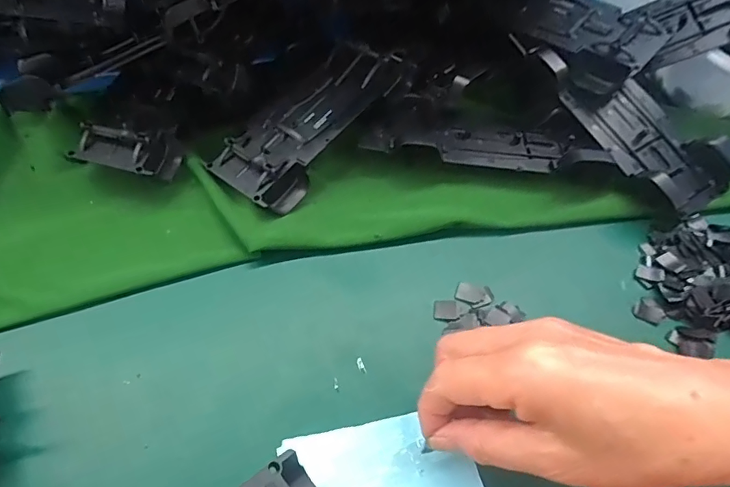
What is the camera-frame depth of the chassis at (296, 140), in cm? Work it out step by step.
Edge pixels: (368, 48), (244, 196)
Actual span across the view ≈ 14.6 cm
Apparent span = √((368 - 244)² + (196 - 48)²) = 193 px
Focal length ≈ 460 px
Distance = focal length × actual span / apparent span = 460 × 14.6 / 193 = 34.8 cm
